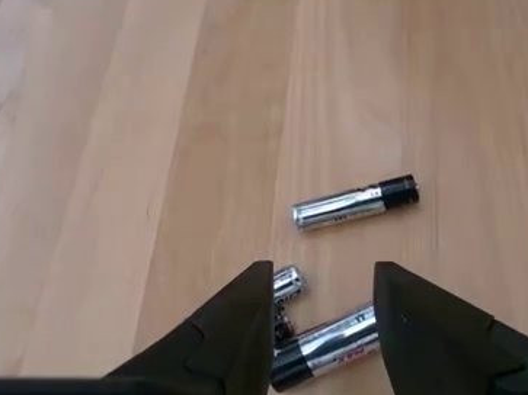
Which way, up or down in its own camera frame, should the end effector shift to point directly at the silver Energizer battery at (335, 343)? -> Head down to aim at the silver Energizer battery at (335, 343).
